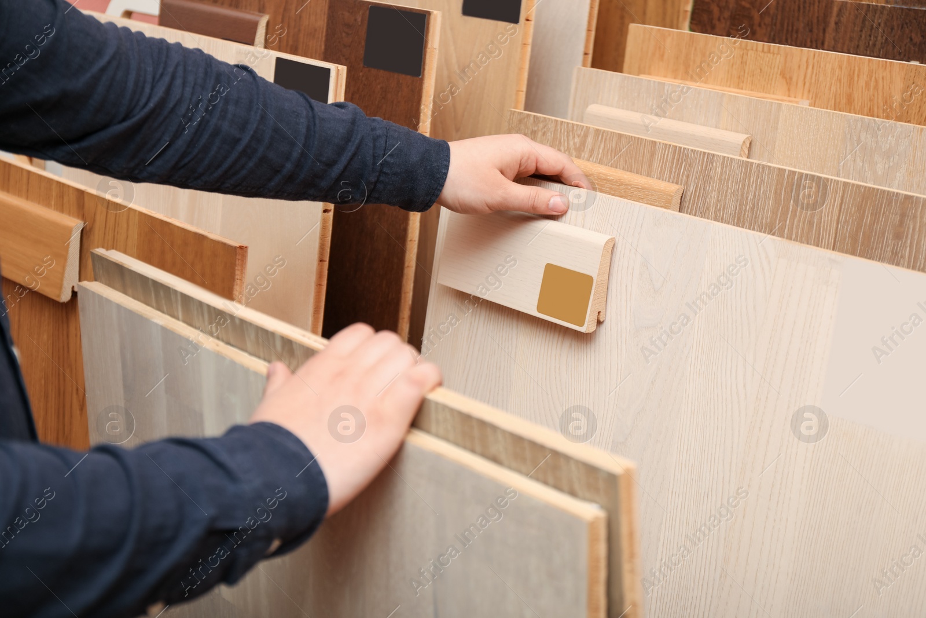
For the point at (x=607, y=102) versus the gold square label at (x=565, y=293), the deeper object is the point at (x=607, y=102).
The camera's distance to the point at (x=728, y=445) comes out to 83.1 cm.
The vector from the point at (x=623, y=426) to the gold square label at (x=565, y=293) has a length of 10.8 cm.
